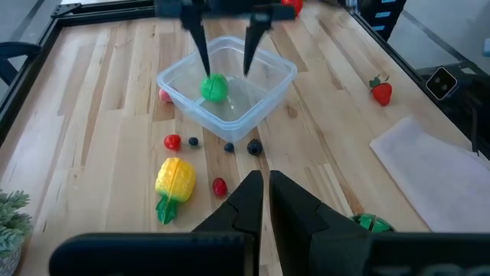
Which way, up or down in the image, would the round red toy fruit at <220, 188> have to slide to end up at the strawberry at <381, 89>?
up

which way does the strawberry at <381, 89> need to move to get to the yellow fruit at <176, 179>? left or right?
left

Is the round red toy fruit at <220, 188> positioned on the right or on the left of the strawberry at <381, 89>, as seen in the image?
left

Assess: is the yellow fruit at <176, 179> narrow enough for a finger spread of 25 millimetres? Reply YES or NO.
NO

